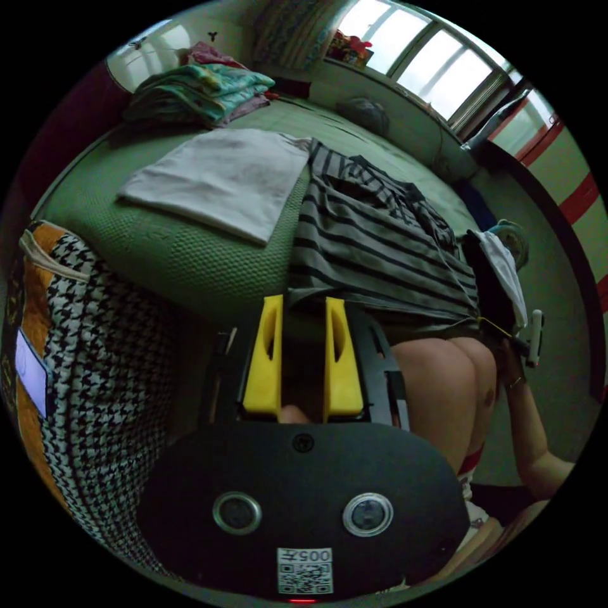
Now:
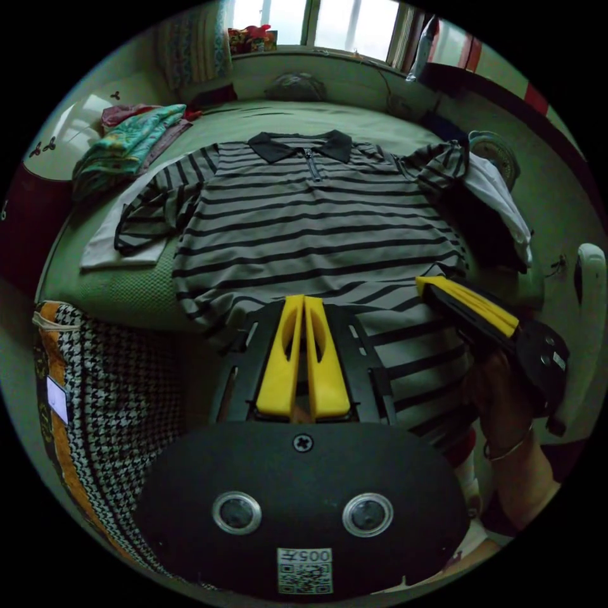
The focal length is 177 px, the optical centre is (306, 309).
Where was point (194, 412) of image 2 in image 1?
[187, 408]
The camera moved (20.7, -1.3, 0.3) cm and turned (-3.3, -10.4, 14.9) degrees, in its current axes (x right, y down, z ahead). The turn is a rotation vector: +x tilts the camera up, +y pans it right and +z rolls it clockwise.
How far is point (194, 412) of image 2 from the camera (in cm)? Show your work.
Match in image 1: (187, 408)
Lens distortion: too large to triangulate
Estimated depth: about 51.3 cm
